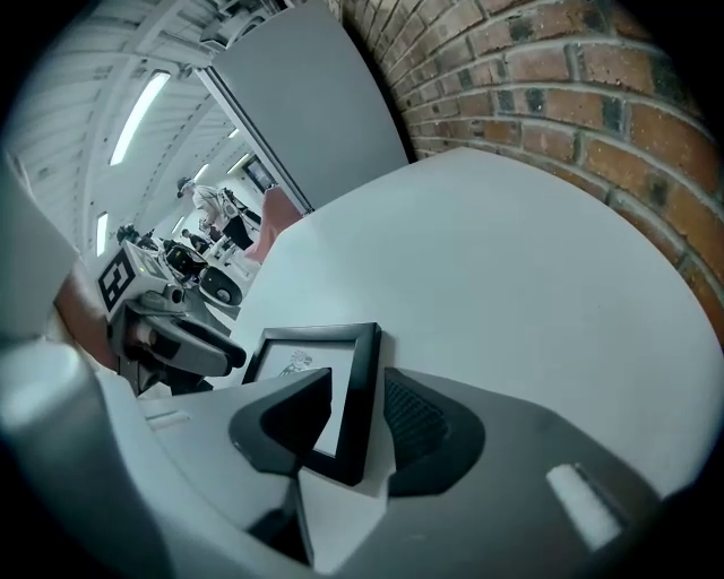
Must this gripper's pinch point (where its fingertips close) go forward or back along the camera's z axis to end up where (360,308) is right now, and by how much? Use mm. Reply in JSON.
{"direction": "forward", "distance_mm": 63}

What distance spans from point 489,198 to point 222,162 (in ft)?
24.493

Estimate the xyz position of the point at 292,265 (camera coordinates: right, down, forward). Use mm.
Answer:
(-125, -42, 309)

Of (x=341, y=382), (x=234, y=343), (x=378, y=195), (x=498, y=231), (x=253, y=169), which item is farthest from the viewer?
(x=253, y=169)

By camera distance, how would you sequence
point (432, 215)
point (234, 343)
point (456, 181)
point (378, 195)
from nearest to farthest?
point (234, 343), point (432, 215), point (456, 181), point (378, 195)

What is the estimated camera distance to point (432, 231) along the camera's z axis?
191mm

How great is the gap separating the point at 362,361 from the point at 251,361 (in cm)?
14.9

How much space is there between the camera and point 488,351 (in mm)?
94

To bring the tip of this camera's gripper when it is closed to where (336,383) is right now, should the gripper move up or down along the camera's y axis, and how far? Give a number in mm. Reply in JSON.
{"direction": "down", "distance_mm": 22}

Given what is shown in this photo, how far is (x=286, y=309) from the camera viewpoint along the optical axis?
22.8cm

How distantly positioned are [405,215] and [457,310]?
17.3 cm

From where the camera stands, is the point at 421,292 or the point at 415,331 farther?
the point at 421,292

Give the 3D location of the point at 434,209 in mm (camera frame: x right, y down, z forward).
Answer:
(109, -110, 216)

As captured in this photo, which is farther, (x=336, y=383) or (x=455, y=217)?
(x=455, y=217)

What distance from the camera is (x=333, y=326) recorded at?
156 millimetres

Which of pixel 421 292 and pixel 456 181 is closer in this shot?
pixel 421 292

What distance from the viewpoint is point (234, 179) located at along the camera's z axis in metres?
4.566

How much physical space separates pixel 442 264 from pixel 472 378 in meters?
0.105

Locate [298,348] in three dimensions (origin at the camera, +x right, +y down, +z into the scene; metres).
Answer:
(-0.061, 0.063, 0.163)

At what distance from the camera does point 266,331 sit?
19.8 cm

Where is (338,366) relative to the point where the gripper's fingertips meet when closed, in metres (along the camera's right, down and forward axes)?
(-0.009, 0.012, 0.024)

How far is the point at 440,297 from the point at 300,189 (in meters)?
0.795

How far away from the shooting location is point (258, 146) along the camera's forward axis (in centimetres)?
52.9

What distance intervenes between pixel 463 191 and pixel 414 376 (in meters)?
0.266

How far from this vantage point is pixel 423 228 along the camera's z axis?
0.201 meters

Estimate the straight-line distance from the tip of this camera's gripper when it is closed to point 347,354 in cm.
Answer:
2.7

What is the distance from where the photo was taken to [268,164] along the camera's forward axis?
0.591 m
